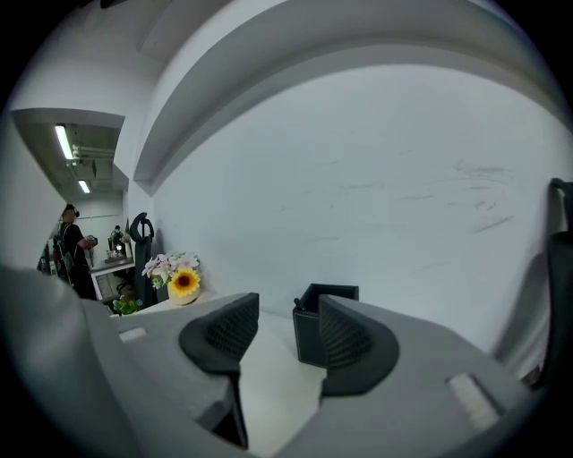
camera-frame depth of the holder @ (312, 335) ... 154 millimetres
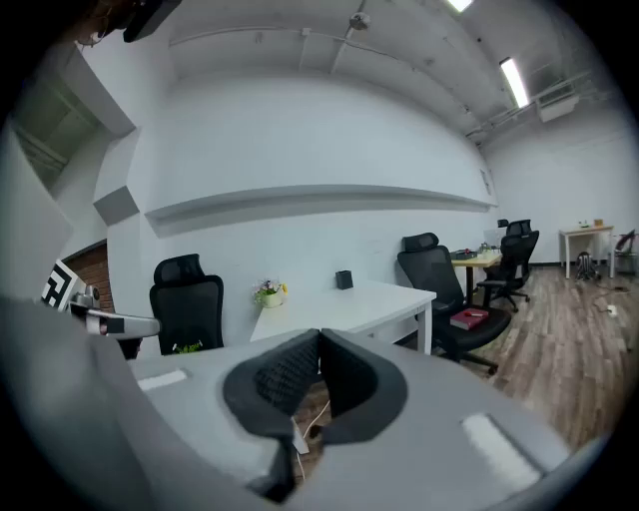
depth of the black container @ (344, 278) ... 1002 millimetres
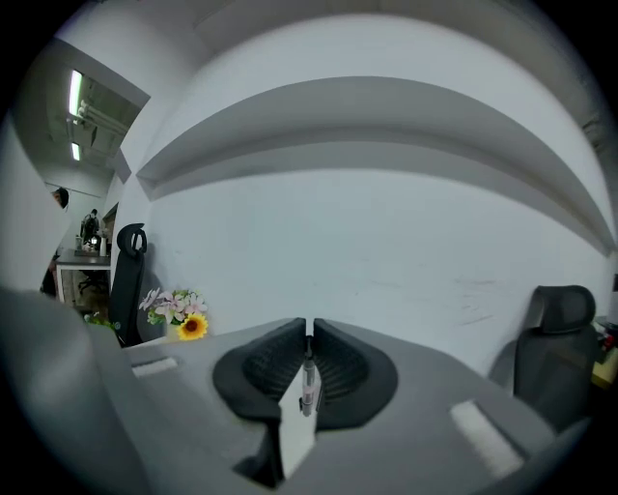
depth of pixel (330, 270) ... 340 millimetres
